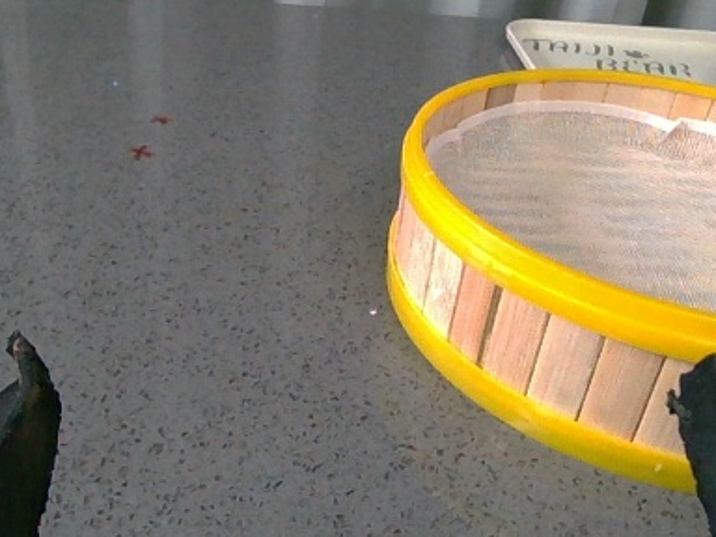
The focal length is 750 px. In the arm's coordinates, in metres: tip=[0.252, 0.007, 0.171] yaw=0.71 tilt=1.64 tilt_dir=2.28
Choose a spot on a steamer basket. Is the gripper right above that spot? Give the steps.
Steamer basket: at (597, 310)
Going straight down, the gripper lands: below the picture
Gap right in the picture ≈ 0.085 m
Gap up in the picture ≈ 0.109 m
Picture right, in the arm's axes = (cos(yaw), sin(yaw)) = (cos(0.71), sin(0.71)) = (0.758, 0.652)
Picture up, in the arm's axes = (-sin(yaw), cos(yaw)) = (-0.652, 0.758)
Move = gap right * picture right + gap up * picture up = 0.085 * (0.758, 0.652) + 0.109 * (-0.652, 0.758) = (-0.007, 0.138) m
New position = tip + move = (0.252, 0.007) + (-0.007, 0.138) = (0.245, 0.145) m
Distance to move = sqrt((-0.007)^2 + 0.138^2) = 0.138 m
Lined up (within 0.02 m)? 0.138 >= 0.02, so no
